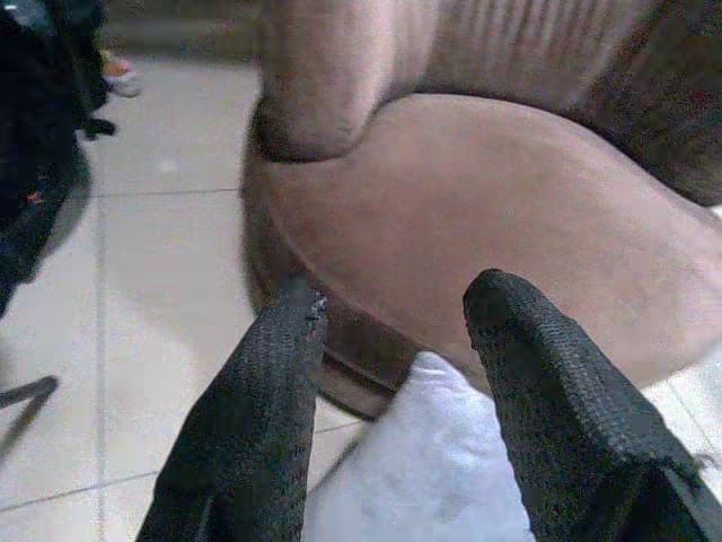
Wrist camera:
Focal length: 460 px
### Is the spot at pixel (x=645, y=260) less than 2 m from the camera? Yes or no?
Yes

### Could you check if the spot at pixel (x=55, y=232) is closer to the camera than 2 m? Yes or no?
Yes

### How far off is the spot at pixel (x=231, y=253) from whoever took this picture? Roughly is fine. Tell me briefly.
About 0.95 m.

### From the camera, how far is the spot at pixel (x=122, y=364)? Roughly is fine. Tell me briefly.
Close to 0.80 m.

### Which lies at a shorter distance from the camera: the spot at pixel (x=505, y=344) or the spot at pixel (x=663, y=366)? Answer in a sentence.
The spot at pixel (x=505, y=344) is closer.

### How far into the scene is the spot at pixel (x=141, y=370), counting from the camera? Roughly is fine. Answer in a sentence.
The depth is 0.80 m.

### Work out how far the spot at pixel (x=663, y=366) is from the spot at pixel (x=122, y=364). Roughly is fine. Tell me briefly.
Around 0.85 m, point to point.

